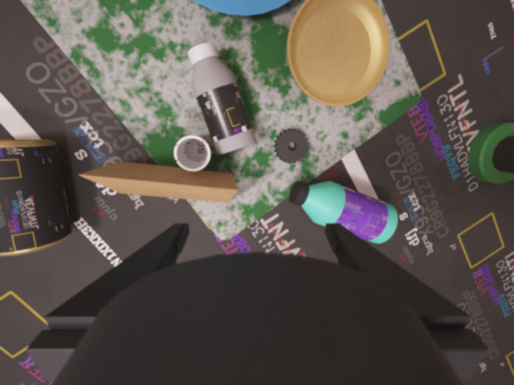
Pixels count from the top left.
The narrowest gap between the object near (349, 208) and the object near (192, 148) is 0.114 m.
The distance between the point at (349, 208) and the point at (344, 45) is 0.204 m.
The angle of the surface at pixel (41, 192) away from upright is 31 deg.
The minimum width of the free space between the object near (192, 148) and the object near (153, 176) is 0.007 m.
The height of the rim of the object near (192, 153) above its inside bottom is 0.054 m.
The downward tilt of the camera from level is 74 deg.
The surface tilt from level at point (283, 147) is 0 deg.
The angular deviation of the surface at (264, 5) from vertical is 64 deg.
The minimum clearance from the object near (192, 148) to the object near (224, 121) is 0.006 m.
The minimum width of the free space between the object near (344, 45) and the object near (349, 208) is 0.095 m.
